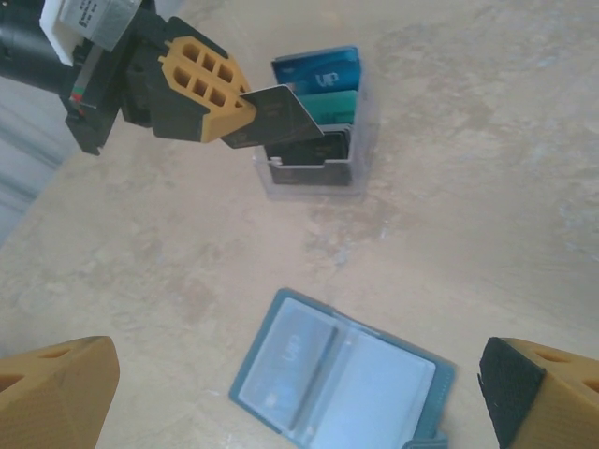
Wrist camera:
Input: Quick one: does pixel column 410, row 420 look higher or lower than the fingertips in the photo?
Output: lower
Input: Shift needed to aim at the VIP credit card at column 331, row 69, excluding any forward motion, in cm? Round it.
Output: right by 3, then up by 4
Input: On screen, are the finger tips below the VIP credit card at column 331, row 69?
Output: yes
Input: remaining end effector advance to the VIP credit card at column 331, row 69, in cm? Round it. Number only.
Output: 31
